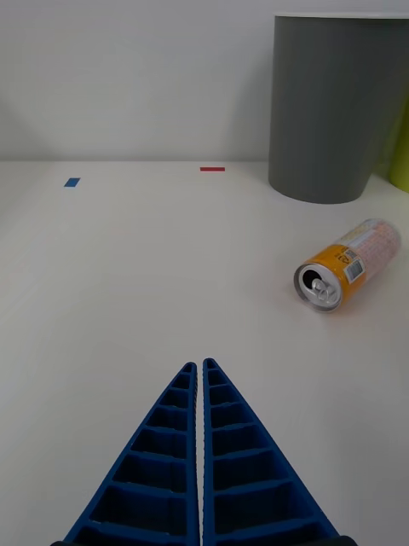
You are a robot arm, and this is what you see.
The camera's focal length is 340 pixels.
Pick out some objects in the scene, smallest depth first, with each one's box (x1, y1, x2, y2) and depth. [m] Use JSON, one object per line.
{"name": "orange soda can", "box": [294, 219, 401, 311], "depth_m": 0.305}
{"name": "gray trash bin", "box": [268, 16, 409, 203], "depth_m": 0.404}
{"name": "blue tape piece", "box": [65, 178, 80, 188], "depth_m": 0.567}

